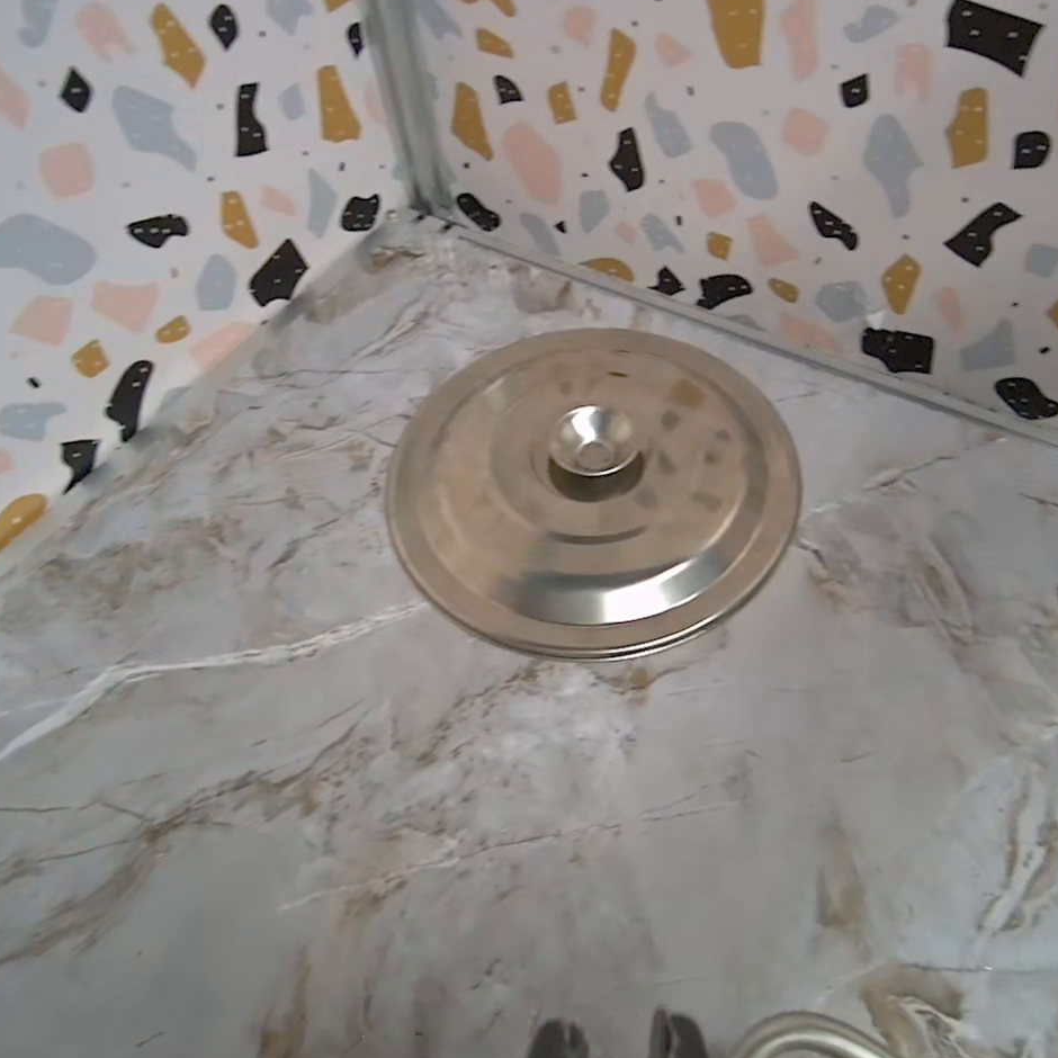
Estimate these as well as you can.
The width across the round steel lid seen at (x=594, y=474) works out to 26cm.
